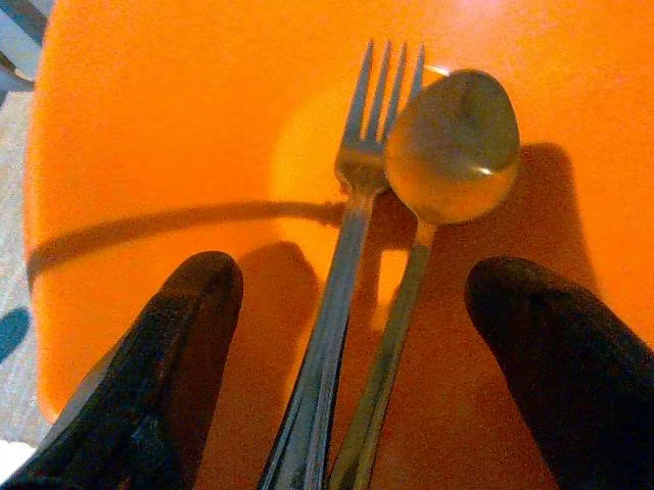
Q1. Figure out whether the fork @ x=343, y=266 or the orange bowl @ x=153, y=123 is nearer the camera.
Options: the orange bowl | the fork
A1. the fork

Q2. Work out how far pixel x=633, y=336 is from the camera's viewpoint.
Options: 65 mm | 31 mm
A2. 65 mm

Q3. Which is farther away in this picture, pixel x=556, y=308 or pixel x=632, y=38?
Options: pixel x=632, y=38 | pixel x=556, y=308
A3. pixel x=632, y=38

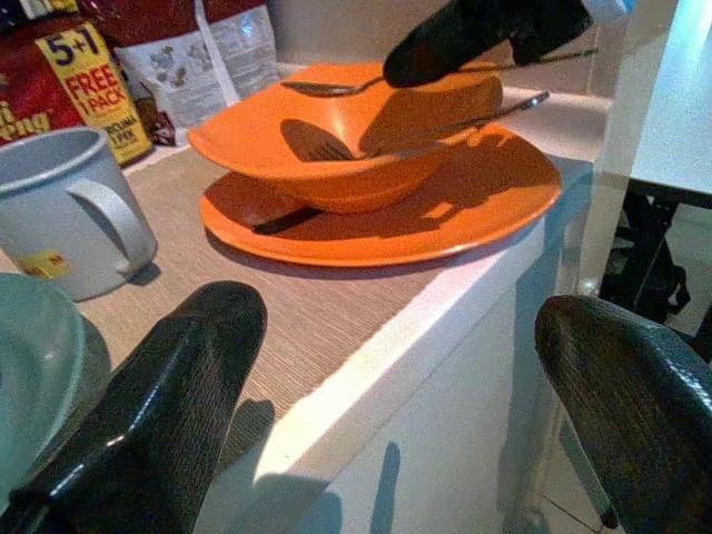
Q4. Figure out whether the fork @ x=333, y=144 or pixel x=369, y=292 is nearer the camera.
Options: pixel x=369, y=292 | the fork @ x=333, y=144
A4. pixel x=369, y=292

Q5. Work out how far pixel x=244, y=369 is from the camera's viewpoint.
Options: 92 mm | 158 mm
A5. 92 mm

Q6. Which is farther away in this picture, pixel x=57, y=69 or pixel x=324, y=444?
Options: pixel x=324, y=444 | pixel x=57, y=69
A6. pixel x=57, y=69

